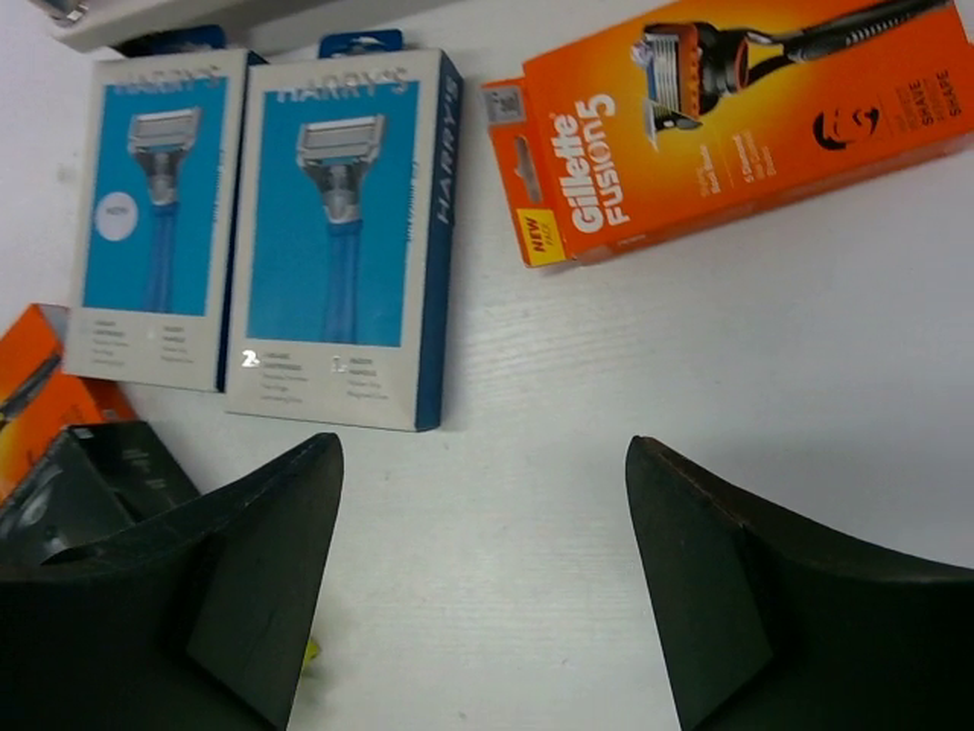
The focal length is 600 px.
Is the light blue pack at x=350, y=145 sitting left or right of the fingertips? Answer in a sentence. Relative to the gripper, the light blue pack at x=350, y=145 is on the left.
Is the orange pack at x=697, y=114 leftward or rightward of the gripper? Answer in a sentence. From the hand's current position, the orange pack at x=697, y=114 is to the right.
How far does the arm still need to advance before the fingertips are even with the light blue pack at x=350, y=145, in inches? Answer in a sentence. Along the tool axis, the light blue pack at x=350, y=145 sits beyond the tool tip by 7.8 in.
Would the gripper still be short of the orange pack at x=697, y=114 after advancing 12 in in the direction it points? no
